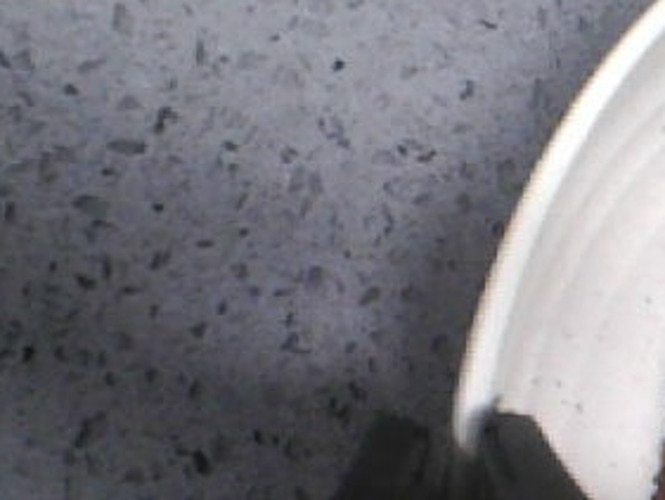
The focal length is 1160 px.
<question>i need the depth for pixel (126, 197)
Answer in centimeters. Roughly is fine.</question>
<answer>About 14cm from the camera.</answer>
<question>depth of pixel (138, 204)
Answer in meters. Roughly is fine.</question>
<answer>Depth: 0.14m.</answer>
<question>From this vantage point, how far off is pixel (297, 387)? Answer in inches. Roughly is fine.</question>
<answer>The depth is 6in.</answer>
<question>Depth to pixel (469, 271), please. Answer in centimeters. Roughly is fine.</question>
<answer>Roughly 15cm.</answer>
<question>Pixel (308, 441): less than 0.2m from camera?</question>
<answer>yes</answer>
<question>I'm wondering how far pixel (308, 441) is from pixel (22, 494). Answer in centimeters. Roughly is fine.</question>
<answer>roughly 3cm</answer>
